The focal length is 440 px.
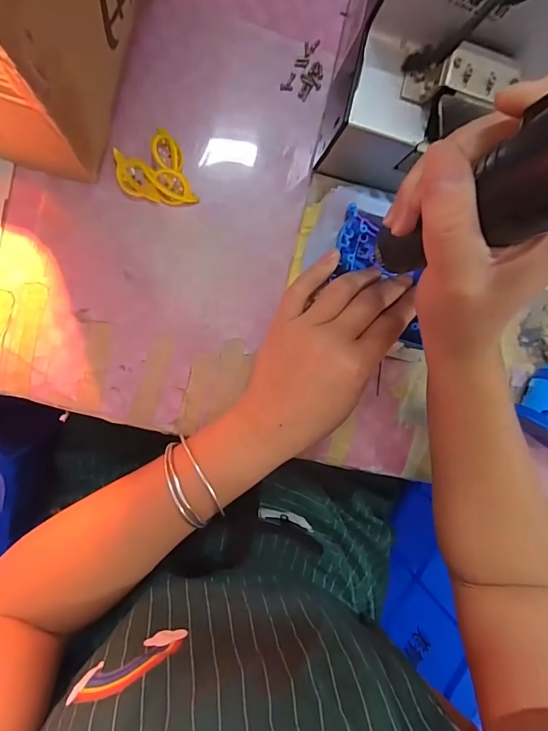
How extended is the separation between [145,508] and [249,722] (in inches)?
5.92

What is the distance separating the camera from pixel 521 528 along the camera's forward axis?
292 millimetres

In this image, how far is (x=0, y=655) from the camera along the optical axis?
0.239 m

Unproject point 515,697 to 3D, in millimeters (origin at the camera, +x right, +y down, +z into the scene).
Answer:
(144, 198, 253)

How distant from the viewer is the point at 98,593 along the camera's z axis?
0.282m

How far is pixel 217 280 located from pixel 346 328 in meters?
0.114

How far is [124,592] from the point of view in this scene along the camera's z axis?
294 millimetres

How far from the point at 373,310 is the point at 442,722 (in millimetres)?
230

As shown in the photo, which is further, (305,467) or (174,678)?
(305,467)

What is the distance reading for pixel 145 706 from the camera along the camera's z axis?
0.667ft

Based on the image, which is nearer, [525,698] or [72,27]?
[72,27]

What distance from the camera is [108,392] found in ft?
1.082

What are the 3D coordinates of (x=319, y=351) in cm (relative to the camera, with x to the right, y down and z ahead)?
(2.9, -0.8, 27.9)

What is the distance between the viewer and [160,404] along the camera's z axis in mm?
337

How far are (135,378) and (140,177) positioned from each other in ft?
0.479

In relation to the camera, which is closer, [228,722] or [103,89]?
[228,722]

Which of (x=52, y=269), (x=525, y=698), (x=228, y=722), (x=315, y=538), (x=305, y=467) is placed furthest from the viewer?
(x=305, y=467)

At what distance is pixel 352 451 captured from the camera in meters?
0.365

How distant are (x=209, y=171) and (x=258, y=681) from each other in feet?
1.065

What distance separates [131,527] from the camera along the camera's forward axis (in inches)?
11.80

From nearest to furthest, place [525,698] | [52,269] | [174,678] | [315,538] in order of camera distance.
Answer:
1. [174,678]
2. [525,698]
3. [52,269]
4. [315,538]

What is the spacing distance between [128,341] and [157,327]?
24 millimetres

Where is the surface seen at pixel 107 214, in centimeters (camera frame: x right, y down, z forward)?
(-12.1, -10.8, 32.1)
